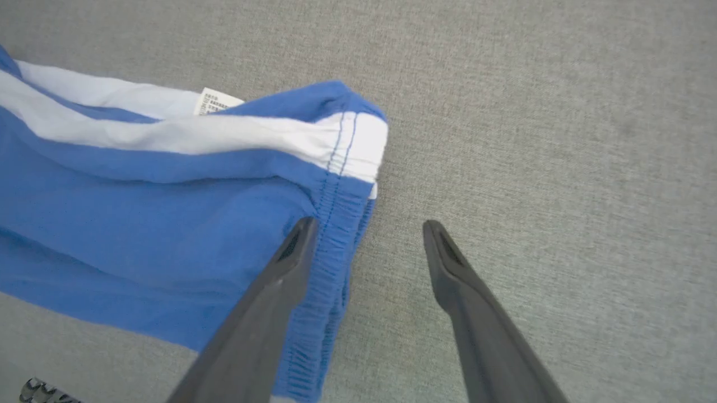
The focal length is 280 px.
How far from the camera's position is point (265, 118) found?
10.6cm

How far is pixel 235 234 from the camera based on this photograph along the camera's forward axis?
10.7 cm

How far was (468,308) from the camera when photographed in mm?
72

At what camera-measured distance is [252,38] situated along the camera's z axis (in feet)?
0.526

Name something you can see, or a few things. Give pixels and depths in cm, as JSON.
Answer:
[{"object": "small tag", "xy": [215, 101], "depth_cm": 14.4}]

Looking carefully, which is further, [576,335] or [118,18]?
[118,18]

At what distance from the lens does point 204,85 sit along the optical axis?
159 millimetres

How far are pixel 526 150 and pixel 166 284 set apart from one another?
0.175 m

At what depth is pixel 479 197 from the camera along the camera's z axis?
13.3 cm

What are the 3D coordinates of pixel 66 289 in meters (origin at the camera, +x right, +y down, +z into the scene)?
(-0.150, 0.046, 0.135)

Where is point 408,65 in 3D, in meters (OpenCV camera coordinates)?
(0.027, -0.071, 0.147)

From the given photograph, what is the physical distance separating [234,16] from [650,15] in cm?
23.5

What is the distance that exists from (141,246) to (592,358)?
0.682 feet

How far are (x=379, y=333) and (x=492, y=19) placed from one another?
0.174m

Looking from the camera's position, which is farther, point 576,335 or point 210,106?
point 210,106

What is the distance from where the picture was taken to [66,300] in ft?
0.445

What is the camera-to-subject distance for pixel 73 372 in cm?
16.1

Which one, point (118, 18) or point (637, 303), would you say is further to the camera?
point (118, 18)
